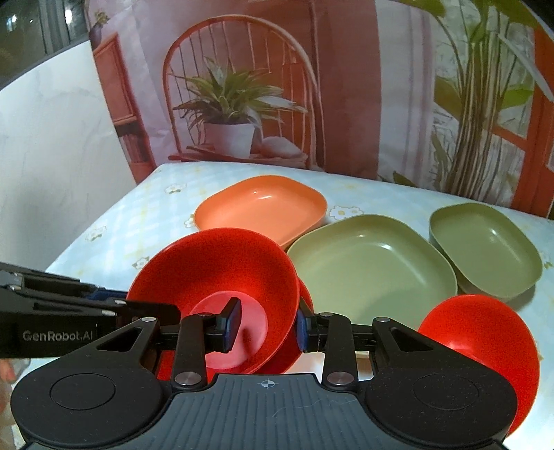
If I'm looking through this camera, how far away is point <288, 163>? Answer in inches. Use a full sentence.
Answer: Point <288, 163> sits 21.4 in from the camera.
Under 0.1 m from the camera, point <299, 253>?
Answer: No
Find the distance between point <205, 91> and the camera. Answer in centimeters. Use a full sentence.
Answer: The camera sees point <205, 91> at a depth of 50.8 cm.
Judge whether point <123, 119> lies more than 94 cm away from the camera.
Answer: No
